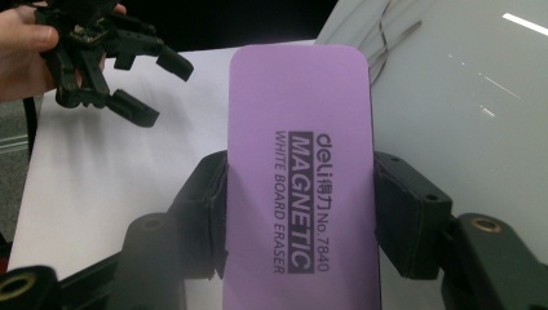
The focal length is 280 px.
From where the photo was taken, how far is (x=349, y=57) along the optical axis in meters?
0.093

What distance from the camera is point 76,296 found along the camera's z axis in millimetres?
61

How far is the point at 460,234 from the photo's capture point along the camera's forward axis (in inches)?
2.51

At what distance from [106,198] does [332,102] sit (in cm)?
25.6

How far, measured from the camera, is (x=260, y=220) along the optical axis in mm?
89

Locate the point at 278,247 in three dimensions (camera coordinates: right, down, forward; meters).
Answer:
(0.002, 0.029, 0.088)

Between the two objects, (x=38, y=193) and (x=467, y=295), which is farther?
(x=38, y=193)

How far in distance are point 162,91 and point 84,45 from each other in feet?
0.452

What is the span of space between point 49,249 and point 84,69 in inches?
6.08

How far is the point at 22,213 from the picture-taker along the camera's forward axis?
9.76 inches

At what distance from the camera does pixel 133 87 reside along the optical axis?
0.382 meters

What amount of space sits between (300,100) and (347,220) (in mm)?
41

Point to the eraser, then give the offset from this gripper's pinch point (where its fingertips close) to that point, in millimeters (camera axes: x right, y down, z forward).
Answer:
(300, 175), offset (0, -2, -23)

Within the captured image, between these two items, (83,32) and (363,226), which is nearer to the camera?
(363,226)

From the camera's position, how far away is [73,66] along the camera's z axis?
0.236 metres

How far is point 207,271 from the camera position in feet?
0.253

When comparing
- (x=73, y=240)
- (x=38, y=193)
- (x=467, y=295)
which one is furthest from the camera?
(x=38, y=193)

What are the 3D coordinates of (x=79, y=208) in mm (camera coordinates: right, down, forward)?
(-178, 49, 256)
